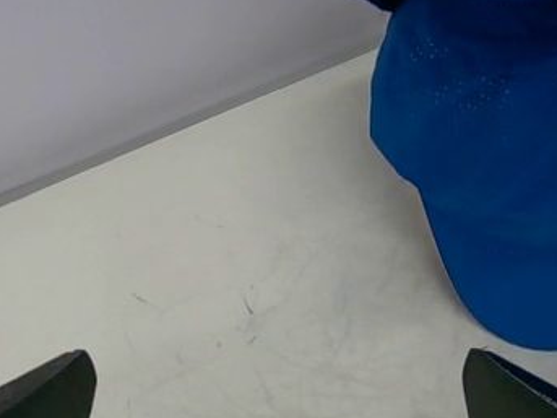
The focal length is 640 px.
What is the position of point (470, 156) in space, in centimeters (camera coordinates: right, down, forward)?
(10.6, -2.8, 35.6)

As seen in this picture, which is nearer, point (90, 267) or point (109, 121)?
point (90, 267)

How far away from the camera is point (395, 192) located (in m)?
0.55

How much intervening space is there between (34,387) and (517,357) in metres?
0.41

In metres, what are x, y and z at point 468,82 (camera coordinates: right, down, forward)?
(0.098, -0.064, 0.337)

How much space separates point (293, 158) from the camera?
0.60 m

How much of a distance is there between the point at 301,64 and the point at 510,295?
35.7 cm

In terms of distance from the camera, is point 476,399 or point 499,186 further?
point 499,186

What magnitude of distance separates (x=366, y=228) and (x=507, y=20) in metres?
0.25

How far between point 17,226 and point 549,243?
0.51 meters

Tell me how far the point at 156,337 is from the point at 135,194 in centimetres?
16.1

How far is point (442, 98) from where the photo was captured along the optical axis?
0.35 metres

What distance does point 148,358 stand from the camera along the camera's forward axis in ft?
1.74

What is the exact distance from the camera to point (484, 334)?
18.18 inches

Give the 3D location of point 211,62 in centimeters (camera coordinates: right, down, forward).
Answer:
(-6.6, -14.3, 65.8)

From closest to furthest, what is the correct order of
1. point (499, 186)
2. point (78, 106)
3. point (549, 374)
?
point (499, 186), point (549, 374), point (78, 106)

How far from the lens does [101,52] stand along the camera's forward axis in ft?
2.03

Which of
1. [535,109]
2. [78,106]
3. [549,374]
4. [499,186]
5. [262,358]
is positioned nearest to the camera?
[535,109]

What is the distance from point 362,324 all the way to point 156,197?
248mm

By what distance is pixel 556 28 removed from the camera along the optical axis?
1.022 ft

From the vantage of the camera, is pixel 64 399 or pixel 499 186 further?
pixel 499 186

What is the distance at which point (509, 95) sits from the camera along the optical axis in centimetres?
32.7

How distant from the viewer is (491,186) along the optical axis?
36.1cm
